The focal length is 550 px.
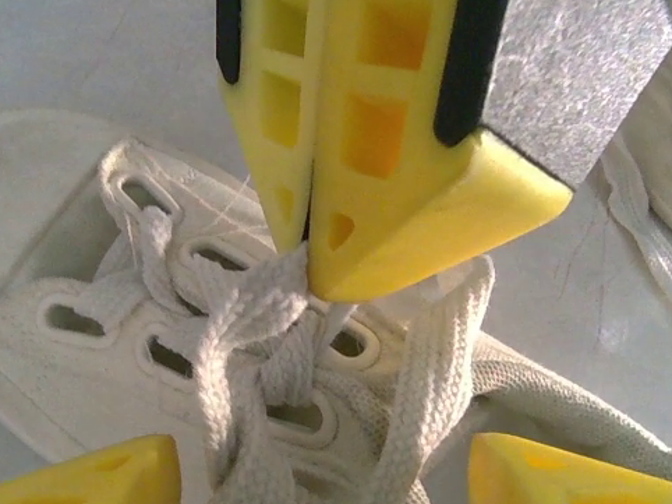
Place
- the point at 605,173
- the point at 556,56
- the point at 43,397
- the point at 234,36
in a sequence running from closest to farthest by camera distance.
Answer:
the point at 556,56 < the point at 234,36 < the point at 43,397 < the point at 605,173

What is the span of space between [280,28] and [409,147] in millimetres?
30

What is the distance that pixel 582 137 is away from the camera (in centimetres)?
7.7

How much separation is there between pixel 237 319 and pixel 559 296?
0.164 metres

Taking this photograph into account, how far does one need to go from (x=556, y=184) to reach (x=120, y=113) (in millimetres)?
185

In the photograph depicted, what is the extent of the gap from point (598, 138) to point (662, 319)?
167 mm

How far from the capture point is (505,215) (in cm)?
7.5

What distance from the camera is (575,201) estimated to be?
0.229 metres

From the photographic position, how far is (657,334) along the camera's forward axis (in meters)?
0.213

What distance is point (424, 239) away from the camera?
75 mm

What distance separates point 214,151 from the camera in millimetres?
214

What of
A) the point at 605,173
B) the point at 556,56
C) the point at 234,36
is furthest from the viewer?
the point at 605,173

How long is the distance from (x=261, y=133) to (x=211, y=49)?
16.6cm

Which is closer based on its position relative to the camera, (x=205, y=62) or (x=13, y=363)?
(x=13, y=363)

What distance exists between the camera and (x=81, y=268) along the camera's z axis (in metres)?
0.147

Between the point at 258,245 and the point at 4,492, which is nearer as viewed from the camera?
the point at 4,492

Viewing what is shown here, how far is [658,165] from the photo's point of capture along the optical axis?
218 millimetres

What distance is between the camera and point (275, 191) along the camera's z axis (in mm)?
86

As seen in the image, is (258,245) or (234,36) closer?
(234,36)

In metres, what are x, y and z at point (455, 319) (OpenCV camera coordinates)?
(0.026, 0.014, 0.119)

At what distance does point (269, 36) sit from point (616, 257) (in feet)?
0.625

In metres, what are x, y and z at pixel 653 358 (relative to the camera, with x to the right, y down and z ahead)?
(0.120, 0.040, 0.209)

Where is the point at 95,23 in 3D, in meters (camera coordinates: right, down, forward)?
(-0.102, -0.096, 0.228)
